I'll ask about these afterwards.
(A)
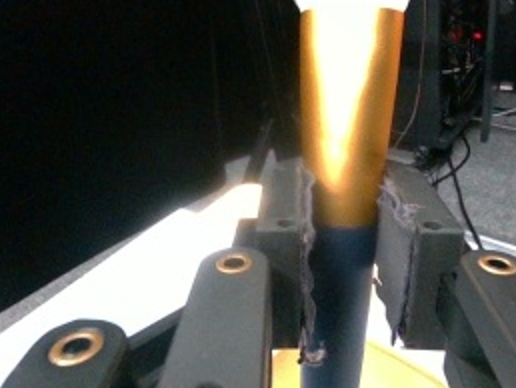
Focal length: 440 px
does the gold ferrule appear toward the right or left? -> right
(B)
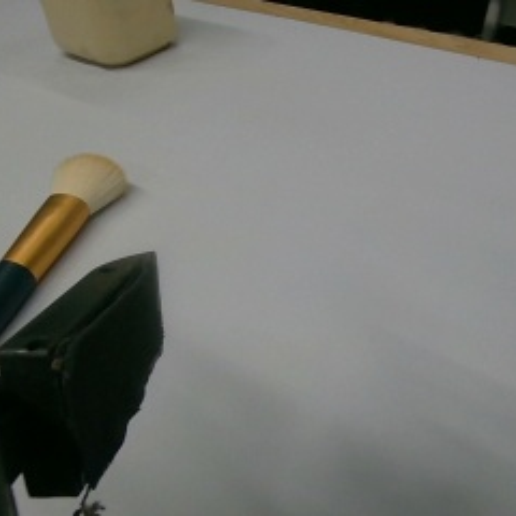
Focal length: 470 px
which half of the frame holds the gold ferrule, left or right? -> left
